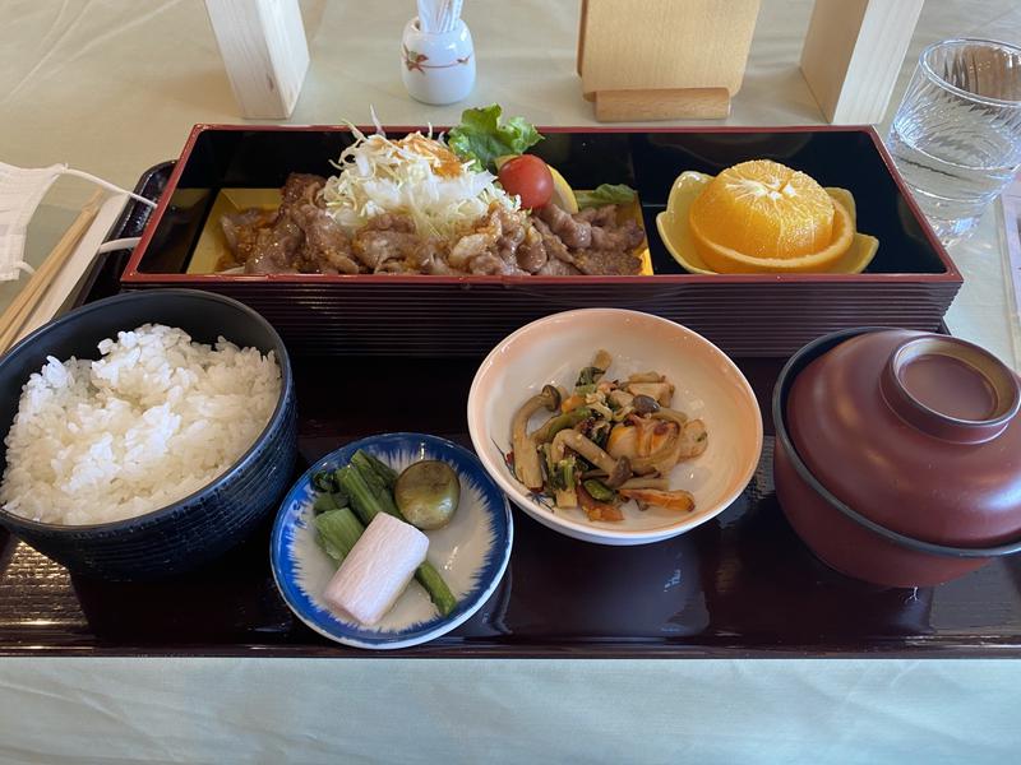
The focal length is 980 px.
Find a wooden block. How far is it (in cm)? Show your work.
Pixel: (663, 105)
Edge pixels: (596, 106), (729, 102)
Span in pixels = √((729 - 596)² + (106 - 102)²) = 133 px
True span ≈ 7.5 cm
Depth = focal length · true span / span in pixels = 980 · 7.5 / 133 = 55.3 cm
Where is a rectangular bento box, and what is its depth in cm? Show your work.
Pixel: (530, 297)
Edge pixels: (141, 246), (945, 253)
Span in pixels = √((945 - 141)² + (253 - 246)²) = 804 px
True span ≈ 33.9 cm
Depth = focal length · true span / span in pixels = 980 · 33.9 / 804 = 41.3 cm
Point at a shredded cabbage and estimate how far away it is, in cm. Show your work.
Pixel: (410, 186)
Edge pixels: (333, 176), (517, 199)
Span in pixels = √((517 - 333)² + (199 - 176)²) = 185 px
True span ≈ 8.5 cm
Depth = focal length · true span / span in pixels = 980 · 8.5 / 185 = 45.0 cm
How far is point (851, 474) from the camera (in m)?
0.316
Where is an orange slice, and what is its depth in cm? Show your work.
Pixel: (768, 221)
Edge pixels: (689, 214), (853, 228)
Span in pixels = √((853 - 689)² + (228 - 214)²) = 165 px
True span ≈ 7.3 cm
Depth = focal length · true span / span in pixels = 980 · 7.3 / 165 = 43.4 cm
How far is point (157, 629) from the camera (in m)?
0.335
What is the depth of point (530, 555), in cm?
35.4
